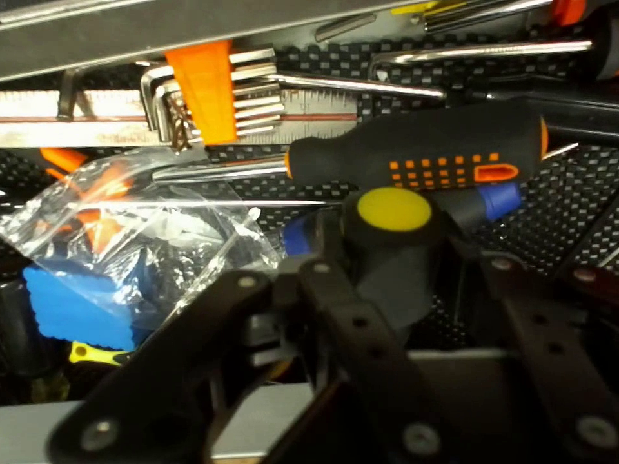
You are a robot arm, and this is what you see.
Looking through the camera, the yellow-capped screwdriver @ (394,208) is about 16.9cm away.
Looking through the camera, point (144,396) is about 8.7cm away.
Looking through the camera, point (527,158) is about 17.6cm away.
Looking through the camera, point (381,39) is about 21.2cm away.
Looking through the camera, point (569,147) is about 21.8cm away.
Looking through the camera, point (402,210) is about 16.8cm away.
Point (568,182) has a depth from the camera of 22.9cm.
